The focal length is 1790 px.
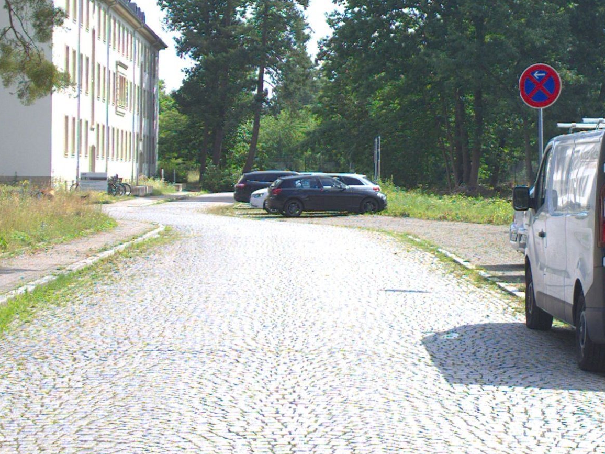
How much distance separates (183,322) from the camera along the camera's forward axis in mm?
16888

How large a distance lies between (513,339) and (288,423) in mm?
5995

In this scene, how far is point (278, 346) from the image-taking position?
47.9 ft

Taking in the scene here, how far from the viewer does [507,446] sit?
9.63 metres

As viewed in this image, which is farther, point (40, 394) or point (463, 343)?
point (463, 343)

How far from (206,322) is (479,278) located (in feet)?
28.8

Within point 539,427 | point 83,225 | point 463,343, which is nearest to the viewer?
point 539,427

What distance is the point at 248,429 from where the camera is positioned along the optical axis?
9986 millimetres

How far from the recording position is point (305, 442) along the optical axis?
961 centimetres

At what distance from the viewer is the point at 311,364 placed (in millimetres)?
13506

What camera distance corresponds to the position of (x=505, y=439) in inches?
389

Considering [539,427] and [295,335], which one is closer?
[539,427]

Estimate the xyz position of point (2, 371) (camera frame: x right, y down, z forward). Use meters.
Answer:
(-2.17, 1.03, 13.02)

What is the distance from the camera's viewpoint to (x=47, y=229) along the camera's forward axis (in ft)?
107

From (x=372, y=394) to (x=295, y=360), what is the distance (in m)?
1.92

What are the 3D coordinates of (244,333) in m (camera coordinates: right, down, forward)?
(-0.51, 0.93, 15.78)

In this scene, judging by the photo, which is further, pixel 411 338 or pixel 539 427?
pixel 411 338

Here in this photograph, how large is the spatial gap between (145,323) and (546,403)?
20.6ft

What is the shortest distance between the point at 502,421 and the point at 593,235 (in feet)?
12.5

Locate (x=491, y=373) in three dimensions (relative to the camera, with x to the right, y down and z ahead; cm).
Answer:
(137, 106, 1303)

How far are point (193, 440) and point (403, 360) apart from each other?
14.1 feet

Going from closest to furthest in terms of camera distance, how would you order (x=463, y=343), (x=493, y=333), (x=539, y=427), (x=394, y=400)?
(x=539, y=427), (x=394, y=400), (x=463, y=343), (x=493, y=333)

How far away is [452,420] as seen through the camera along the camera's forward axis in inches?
415
